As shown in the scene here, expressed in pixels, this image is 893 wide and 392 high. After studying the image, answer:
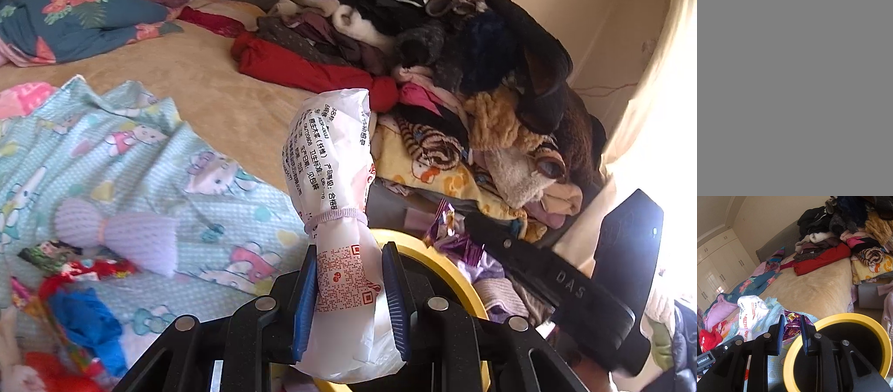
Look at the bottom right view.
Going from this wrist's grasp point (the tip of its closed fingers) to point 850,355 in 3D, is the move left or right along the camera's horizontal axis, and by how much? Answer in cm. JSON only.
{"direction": "right", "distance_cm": 4.6}

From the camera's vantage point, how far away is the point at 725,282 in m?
2.224

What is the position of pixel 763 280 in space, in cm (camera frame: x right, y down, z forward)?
(-38.1, -16.1, 105.7)

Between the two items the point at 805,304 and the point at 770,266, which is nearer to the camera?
the point at 805,304

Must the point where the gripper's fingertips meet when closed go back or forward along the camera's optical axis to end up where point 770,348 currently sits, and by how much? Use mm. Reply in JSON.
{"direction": "back", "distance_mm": 62}

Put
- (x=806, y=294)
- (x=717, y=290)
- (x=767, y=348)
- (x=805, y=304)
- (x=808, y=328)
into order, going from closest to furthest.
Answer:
(x=767, y=348) → (x=808, y=328) → (x=805, y=304) → (x=806, y=294) → (x=717, y=290)

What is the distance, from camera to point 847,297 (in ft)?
1.734

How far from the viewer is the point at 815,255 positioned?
2.386 feet

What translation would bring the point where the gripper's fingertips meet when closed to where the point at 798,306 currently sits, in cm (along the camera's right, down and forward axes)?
(2.0, 2.3, 30.9)

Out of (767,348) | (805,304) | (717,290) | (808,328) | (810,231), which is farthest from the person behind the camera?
(717,290)

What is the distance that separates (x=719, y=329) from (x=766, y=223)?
2150 mm

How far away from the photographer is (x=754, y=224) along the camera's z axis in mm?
1702

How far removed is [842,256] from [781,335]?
0.719 m

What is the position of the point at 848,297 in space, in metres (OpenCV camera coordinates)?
(0.352, 0.025, 0.539)

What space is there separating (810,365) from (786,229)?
1773 mm

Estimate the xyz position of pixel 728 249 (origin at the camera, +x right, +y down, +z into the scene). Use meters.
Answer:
(-2.151, -1.455, 2.202)

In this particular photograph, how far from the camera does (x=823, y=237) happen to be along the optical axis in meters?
0.671

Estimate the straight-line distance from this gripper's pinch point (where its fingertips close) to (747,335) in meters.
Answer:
0.101

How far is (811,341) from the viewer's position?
0.075 metres

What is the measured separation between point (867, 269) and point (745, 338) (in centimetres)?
73.1

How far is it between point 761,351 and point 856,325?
255mm

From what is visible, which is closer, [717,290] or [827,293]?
[827,293]

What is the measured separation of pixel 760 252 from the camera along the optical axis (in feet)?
6.787

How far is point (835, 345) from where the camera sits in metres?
0.068

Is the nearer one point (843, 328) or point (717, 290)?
point (843, 328)

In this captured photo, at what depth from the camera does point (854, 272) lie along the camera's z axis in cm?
58.7

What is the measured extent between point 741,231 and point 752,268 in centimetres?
138.5
